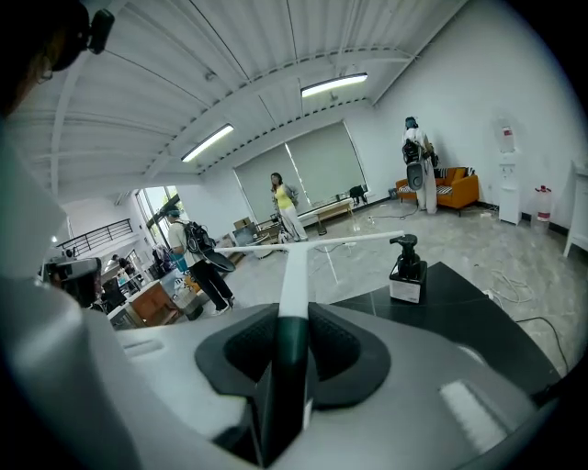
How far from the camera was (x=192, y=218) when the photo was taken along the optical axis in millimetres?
4612

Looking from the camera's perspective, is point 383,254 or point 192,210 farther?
point 192,210

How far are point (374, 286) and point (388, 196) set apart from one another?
3677mm

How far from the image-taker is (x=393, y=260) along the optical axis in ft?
4.700

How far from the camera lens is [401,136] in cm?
256.4

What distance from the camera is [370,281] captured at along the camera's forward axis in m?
1.320

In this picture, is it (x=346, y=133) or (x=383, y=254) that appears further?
(x=346, y=133)

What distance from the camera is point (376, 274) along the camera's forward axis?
136.6 cm

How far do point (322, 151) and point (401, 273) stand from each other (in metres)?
4.298

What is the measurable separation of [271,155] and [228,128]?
200.6 centimetres

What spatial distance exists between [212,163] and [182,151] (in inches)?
60.16

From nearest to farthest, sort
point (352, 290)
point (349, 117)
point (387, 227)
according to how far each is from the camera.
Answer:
1. point (352, 290)
2. point (387, 227)
3. point (349, 117)

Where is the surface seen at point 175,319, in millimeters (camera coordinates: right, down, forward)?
(-2178, 1574, 1883)

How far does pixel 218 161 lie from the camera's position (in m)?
3.716

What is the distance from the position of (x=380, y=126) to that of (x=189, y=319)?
6.370 m

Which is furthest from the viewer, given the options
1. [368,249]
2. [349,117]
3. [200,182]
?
[200,182]

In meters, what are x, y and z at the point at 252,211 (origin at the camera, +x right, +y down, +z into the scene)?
(-1.342, -0.776, 4.404)

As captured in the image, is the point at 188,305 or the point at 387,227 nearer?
the point at 188,305

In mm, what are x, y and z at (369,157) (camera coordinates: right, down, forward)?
(2219, -2265, 3433)

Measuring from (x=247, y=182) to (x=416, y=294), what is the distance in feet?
15.164

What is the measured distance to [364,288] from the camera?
1270 millimetres

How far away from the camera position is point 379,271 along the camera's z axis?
1.384 meters

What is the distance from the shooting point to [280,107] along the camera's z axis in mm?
2418
